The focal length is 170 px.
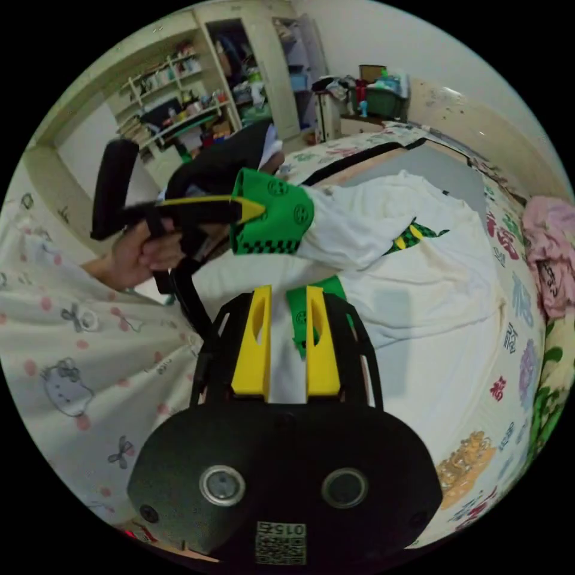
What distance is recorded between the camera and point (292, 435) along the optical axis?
0.042m

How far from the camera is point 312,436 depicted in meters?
0.041
